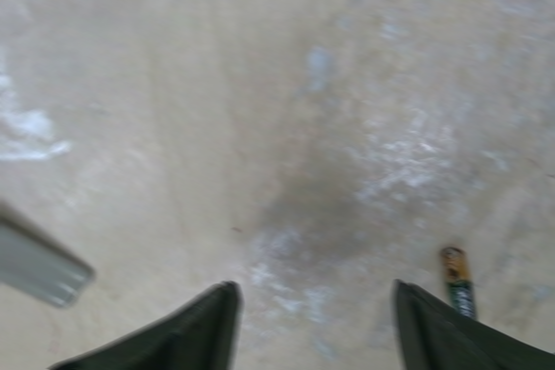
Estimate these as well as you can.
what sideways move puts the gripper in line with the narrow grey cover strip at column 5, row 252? 4.8 inches to the left.
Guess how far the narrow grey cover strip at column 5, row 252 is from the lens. Roughly 6.2 inches.
